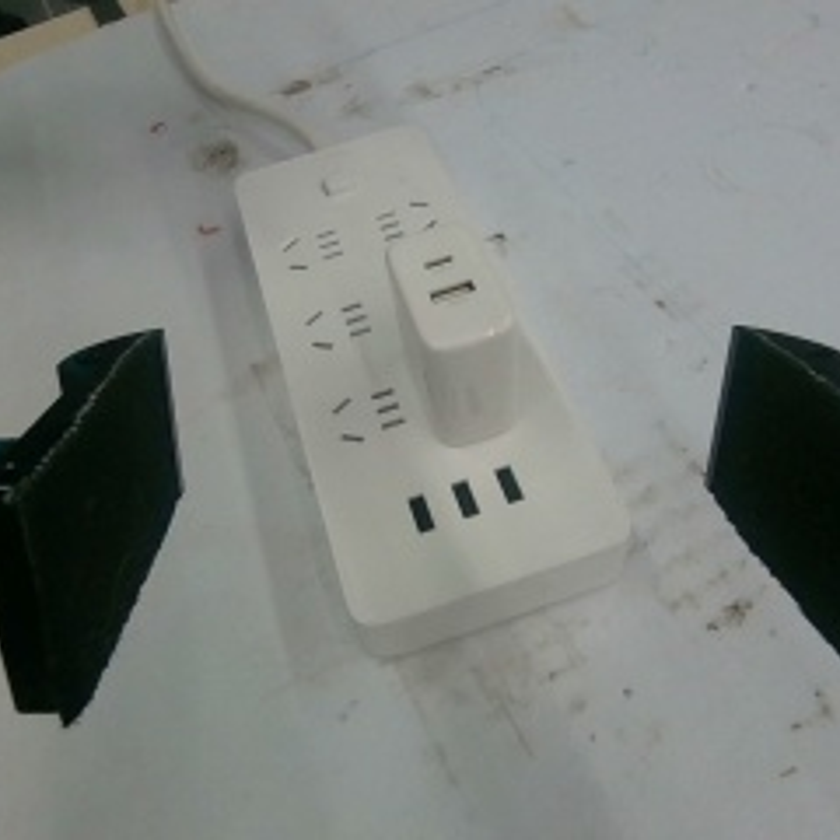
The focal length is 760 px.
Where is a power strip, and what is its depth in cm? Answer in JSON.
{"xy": [474, 516], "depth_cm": 22.6}
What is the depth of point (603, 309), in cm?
30.1
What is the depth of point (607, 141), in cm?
35.6
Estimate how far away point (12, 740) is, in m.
0.239
